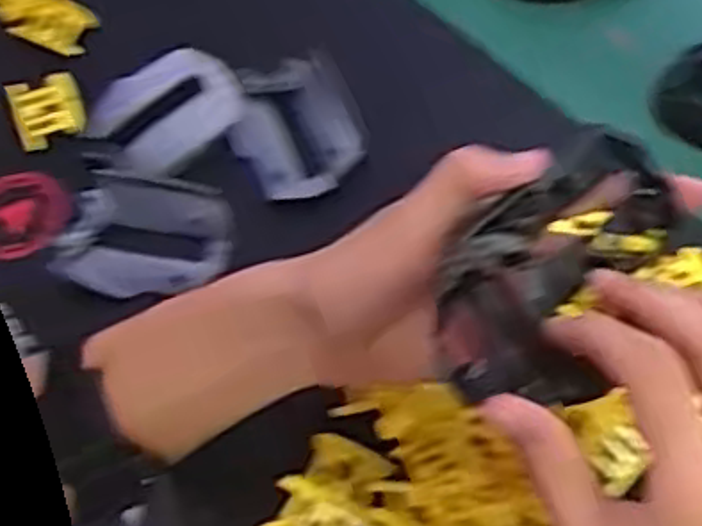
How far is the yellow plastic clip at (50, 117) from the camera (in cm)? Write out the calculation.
Endpoints: (10, 119), (83, 101)
Actual size ~ 4.0 cm
Size in pixels = sqrt((83 - 10)**2 + (119 - 101)**2) = 75 px
Focal length ~ 1030 px
Depth = focal length * actual size / size in pixels = 1030 * 4.0 / 75 = 54.9 cm
